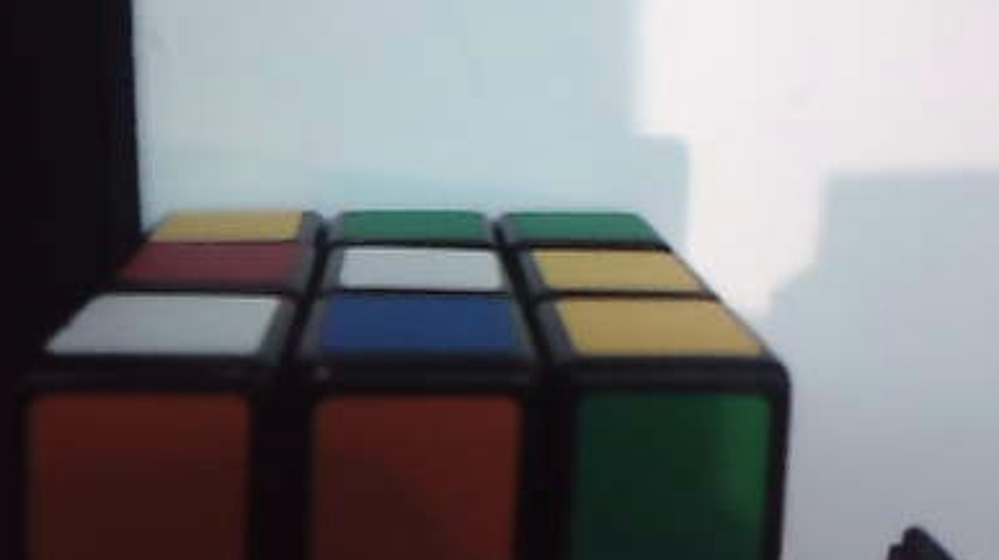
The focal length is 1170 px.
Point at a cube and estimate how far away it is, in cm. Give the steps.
Pixel: (145, 478)
Endpoints: (24, 449), (264, 449)
Span in pixels = 264 - 24 = 240 px
Real span ≈ 1.6 cm
Distance = focal length * real span / span in pixels = 1170 * 1.6 / 240 = 7.8 cm
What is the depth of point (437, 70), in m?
0.14
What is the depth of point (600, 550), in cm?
8.8
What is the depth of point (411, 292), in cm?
10.5
